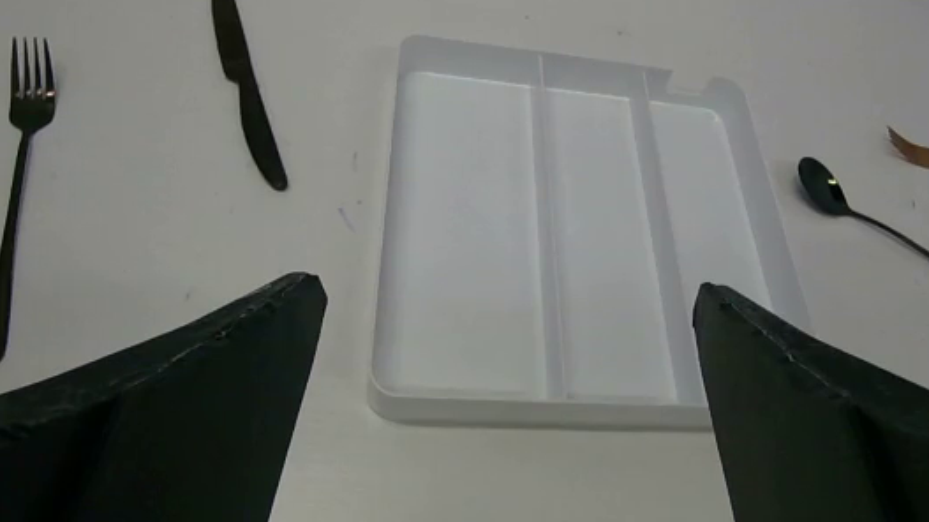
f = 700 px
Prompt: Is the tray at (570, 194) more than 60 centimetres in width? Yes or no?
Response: no

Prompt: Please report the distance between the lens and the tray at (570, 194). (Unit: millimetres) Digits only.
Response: 479

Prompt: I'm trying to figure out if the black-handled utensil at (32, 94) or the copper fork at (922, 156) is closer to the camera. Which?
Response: black-handled utensil

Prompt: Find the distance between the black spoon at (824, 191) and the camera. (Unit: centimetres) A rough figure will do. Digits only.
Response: 52

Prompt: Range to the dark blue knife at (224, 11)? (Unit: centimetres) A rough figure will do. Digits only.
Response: 50

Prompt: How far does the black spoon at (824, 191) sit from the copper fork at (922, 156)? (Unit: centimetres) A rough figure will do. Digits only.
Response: 14

